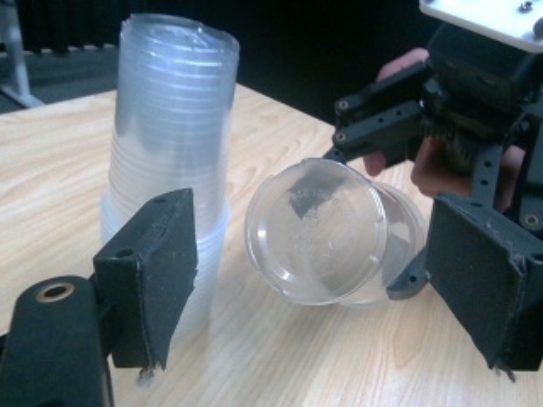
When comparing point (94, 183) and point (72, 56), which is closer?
point (94, 183)

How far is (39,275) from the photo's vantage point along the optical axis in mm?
260

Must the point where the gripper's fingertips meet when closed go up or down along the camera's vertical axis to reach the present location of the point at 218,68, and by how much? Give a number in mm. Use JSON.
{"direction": "up", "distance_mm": 63}

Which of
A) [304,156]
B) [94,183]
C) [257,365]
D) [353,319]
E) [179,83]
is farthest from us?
[304,156]

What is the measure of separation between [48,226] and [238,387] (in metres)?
0.199

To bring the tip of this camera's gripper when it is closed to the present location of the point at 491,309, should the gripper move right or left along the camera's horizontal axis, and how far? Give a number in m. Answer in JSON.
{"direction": "right", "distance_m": 0.034}

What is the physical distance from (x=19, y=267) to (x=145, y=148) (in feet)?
0.561

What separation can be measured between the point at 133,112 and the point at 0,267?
18.4 cm

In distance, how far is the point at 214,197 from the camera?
192mm

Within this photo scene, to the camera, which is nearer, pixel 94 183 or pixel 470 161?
pixel 470 161

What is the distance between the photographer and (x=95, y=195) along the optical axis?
342mm

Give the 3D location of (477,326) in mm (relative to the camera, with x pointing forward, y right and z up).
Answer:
(79, 45, -27)

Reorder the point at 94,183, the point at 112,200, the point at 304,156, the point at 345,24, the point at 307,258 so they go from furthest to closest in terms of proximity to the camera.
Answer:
the point at 345,24, the point at 304,156, the point at 94,183, the point at 112,200, the point at 307,258

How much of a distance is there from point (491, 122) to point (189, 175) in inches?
5.81

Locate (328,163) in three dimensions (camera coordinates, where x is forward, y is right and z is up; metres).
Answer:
(0.128, 0.020, 0.014)

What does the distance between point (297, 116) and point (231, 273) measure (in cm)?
38.7

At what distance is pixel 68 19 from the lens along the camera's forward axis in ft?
6.924

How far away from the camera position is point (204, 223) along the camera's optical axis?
7.64 inches

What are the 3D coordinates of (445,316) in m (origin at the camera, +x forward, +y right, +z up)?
(0.317, 0.151, -0.098)

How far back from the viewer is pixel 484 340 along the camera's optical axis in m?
0.077

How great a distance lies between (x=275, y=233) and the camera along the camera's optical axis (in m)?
0.132

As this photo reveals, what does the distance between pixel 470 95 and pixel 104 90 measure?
2.051 m

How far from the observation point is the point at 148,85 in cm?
15.0

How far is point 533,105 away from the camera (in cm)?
17.5

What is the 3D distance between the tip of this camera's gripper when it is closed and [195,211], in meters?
0.088

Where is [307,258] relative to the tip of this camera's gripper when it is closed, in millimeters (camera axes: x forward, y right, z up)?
(12, 1, -11)
